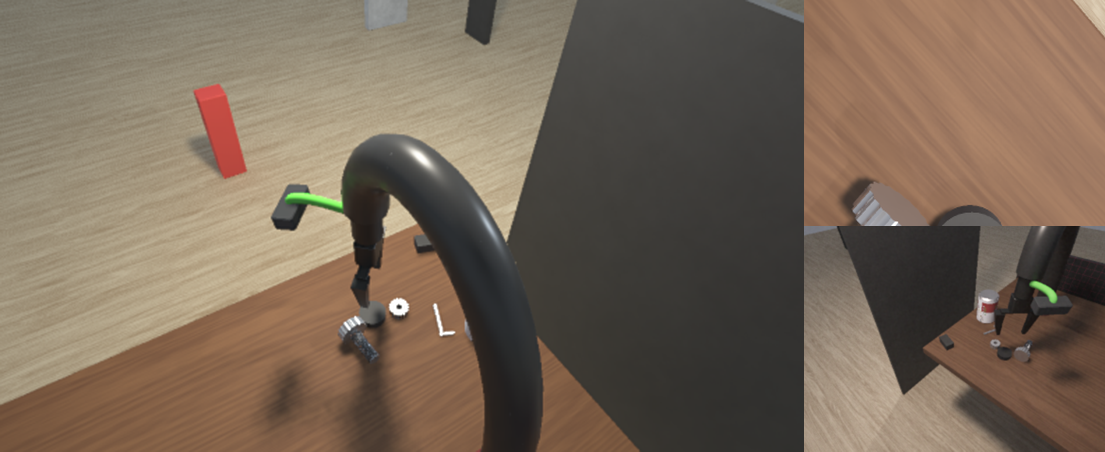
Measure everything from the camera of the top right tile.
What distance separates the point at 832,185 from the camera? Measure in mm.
~255mm
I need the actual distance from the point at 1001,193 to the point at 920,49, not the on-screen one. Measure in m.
~0.106m
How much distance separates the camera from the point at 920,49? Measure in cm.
~25.1cm
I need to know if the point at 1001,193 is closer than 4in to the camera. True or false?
false
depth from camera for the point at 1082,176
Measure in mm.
~260mm
